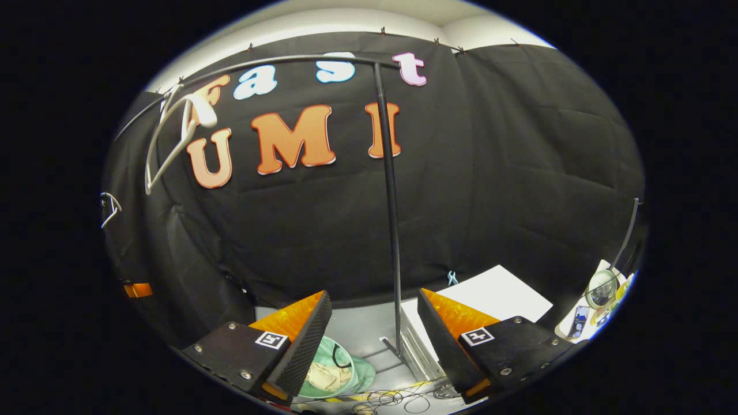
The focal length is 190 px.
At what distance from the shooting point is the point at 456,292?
0.62m

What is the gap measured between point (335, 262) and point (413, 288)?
60.9 centimetres

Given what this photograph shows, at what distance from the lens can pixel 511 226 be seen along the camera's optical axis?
0.84m

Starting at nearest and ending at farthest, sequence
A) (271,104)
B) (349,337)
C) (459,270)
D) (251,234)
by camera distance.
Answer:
(271,104)
(251,234)
(349,337)
(459,270)

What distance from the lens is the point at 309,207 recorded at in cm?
77.7

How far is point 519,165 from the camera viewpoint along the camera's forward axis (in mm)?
716

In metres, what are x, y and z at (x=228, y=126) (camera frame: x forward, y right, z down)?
(0.546, -0.623, -0.427)

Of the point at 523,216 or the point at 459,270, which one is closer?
the point at 523,216

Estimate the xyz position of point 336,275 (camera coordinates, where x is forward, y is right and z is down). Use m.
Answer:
(0.961, -0.186, 0.404)

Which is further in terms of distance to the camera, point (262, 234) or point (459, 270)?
point (459, 270)

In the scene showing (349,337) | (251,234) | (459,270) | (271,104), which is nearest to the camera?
(271,104)

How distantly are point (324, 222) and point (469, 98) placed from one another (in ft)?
4.01

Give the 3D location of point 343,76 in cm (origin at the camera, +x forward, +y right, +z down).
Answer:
(62.5, -11.9, -70.4)

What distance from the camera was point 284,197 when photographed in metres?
0.73

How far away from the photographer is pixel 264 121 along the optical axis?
1.931 ft

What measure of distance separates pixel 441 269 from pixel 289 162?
46.57 inches

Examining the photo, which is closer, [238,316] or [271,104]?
[271,104]

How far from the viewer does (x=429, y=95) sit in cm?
76.9

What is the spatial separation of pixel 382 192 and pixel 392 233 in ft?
1.54

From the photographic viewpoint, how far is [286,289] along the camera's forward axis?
3.077 feet

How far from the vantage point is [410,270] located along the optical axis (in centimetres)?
107.5

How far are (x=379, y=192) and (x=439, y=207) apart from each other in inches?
14.80

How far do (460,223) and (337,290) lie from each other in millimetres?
908
